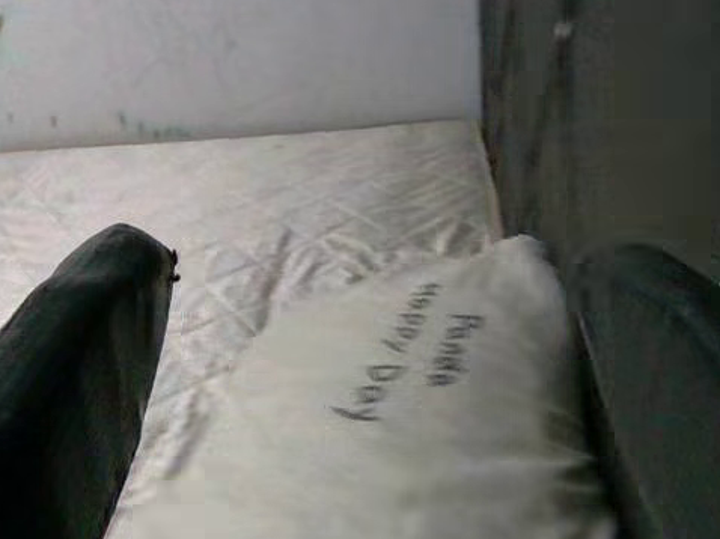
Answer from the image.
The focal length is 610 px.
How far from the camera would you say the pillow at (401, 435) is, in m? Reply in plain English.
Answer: Measured from the camera, the pillow at (401, 435) is 0.370 m away.
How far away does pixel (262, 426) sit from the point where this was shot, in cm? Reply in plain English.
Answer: The distance between the lens and pixel (262, 426) is 41.1 cm.
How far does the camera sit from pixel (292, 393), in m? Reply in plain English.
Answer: The camera is separated from pixel (292, 393) by 0.429 m.
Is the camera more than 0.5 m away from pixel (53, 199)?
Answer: Yes.
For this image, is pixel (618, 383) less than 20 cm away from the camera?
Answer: Yes.
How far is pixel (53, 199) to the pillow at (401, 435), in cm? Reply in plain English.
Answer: The actual distance between pixel (53, 199) and the pillow at (401, 435) is close to 106.6 cm.
